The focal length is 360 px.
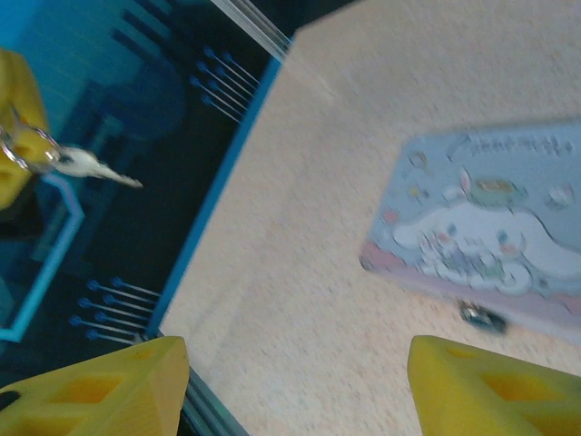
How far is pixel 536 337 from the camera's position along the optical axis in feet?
0.838

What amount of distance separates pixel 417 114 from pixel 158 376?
0.430m

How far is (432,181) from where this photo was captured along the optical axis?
11.19 inches

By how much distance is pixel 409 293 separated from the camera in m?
0.342

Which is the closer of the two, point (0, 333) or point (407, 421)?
point (407, 421)

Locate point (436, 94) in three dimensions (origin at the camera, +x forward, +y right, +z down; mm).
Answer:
(422, 172, -152)

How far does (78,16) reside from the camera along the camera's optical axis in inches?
24.56

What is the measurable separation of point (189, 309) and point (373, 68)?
0.505 m

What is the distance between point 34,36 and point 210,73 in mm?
314

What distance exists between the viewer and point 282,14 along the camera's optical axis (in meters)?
0.771

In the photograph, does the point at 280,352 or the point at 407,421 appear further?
the point at 280,352

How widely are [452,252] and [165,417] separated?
0.726ft

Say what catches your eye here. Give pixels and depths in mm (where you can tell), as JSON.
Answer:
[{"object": "pale blue cartoon tin", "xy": [491, 241], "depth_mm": 233}, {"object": "small pale metal key", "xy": [91, 166]}]

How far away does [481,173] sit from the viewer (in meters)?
0.257

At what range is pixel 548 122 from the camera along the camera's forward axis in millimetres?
313

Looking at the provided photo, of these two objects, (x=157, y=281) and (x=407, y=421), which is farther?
(x=157, y=281)

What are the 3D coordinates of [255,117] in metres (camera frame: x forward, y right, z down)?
(0.794, -0.081, -0.232)

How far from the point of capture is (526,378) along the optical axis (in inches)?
2.74
